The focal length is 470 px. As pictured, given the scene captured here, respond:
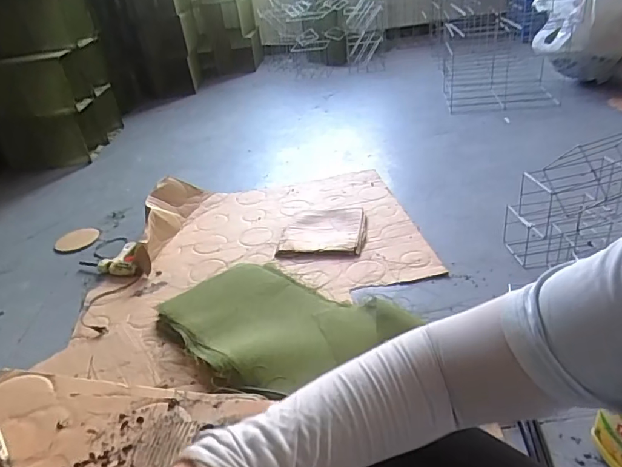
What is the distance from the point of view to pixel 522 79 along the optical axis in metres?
2.606

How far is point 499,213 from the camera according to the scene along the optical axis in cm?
172.6

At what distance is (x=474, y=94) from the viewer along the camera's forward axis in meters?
2.590

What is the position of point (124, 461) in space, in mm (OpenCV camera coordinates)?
(-237, 289, 610)

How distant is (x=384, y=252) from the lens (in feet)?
4.901

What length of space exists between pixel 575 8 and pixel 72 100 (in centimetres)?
255.1

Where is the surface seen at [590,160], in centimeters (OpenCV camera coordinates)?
(74.2, -19.4, 123.9)

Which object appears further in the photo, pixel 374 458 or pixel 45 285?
pixel 45 285

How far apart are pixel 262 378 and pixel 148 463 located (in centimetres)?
47.0

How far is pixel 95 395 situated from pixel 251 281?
2.313 ft

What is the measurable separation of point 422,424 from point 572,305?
14.3cm

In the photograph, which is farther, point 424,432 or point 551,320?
point 424,432

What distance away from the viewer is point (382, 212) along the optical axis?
5.560ft

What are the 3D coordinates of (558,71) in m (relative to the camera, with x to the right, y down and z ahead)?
(1.312, -0.856, 2.480)

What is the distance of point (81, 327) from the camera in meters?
1.348

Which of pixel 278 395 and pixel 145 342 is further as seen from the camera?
pixel 145 342

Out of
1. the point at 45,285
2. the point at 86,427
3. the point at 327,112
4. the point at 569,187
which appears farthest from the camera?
the point at 327,112

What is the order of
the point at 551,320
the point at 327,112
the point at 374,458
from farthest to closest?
the point at 327,112 > the point at 374,458 > the point at 551,320

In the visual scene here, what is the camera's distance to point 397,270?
1413mm

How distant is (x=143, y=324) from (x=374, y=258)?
70.3 centimetres

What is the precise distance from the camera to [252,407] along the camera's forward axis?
651 millimetres

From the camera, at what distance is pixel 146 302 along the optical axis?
56.08 inches

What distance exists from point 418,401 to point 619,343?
14.2 cm
